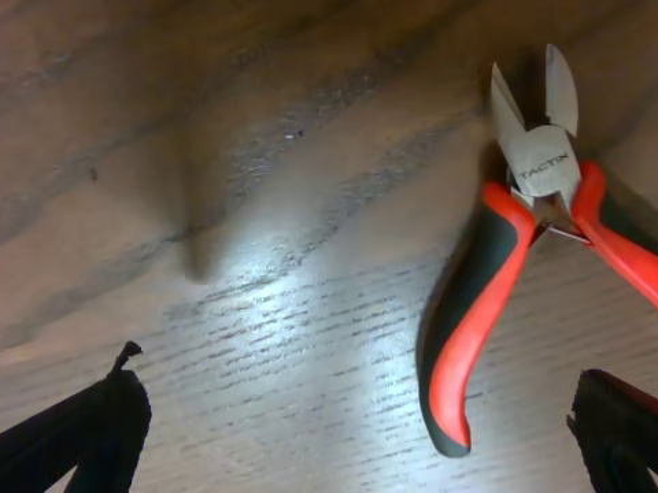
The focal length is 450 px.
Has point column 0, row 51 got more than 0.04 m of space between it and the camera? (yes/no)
yes
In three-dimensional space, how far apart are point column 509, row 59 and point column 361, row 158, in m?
Estimated: 0.037 m.
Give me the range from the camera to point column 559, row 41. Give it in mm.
It's roughly 87 mm from the lens.
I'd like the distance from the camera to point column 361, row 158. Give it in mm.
The camera is 101 mm from point column 361, row 158.
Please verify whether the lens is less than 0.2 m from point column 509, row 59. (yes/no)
yes
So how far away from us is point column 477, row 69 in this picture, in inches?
It's roughly 3.6 in from the lens.
